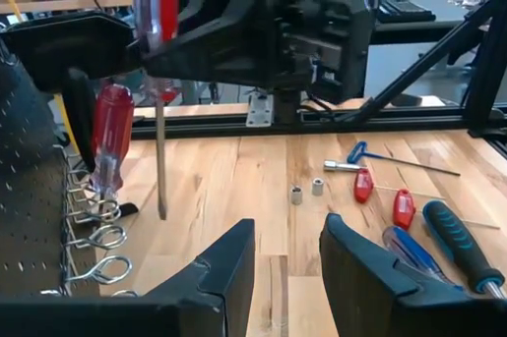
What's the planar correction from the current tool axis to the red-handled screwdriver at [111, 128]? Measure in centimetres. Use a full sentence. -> You point straight at the red-handled screwdriver at [111, 128] after moving 13 centimetres to the left and 1 centimetre up.
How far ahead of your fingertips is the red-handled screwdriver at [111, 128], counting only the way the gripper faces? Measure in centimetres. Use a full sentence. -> The forward offset of the red-handled screwdriver at [111, 128] from the gripper's fingertips along the gripper's axis is 16 centimetres.
